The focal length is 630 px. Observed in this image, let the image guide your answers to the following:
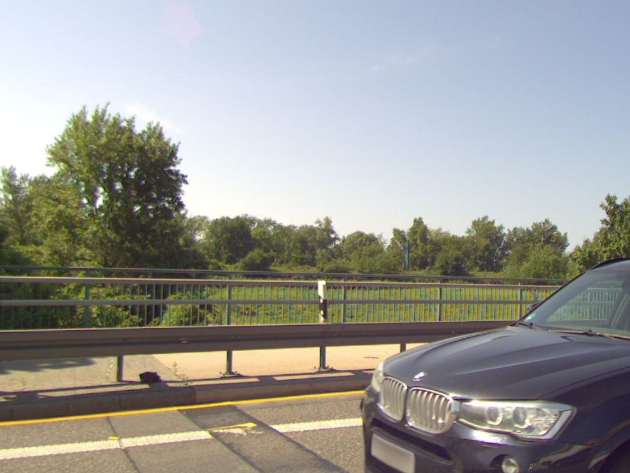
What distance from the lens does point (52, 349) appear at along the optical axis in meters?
7.06

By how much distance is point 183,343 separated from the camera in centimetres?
768

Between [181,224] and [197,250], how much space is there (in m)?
2.60

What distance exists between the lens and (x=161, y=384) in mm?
7353

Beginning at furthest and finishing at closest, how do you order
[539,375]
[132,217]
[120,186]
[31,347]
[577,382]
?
[120,186] > [132,217] > [31,347] > [539,375] > [577,382]

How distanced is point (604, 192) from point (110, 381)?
27.7 m

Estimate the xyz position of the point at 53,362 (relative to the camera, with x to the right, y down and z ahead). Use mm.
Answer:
(-3425, 1615, 8651)

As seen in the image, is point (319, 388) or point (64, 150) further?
point (64, 150)

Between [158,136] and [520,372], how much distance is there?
180 ft

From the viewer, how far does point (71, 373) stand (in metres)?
7.92

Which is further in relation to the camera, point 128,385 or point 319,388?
point 319,388

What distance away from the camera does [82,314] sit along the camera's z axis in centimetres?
1289

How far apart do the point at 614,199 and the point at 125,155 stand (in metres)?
37.2

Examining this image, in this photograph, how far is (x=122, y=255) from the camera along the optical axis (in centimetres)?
5521

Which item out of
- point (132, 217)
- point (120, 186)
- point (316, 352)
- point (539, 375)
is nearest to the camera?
point (539, 375)

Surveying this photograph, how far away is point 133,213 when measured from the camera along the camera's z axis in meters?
56.3

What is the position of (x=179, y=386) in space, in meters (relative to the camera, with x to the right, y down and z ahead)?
(-1.53, 1.66, 7.33)

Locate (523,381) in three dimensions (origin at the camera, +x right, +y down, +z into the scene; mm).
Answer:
(1277, 850, 3668)

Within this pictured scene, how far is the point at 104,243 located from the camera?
164 ft

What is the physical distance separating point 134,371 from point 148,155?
4788 centimetres

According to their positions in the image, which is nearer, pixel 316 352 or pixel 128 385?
pixel 128 385

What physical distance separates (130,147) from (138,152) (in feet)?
5.60

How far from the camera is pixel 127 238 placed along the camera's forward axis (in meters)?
51.7
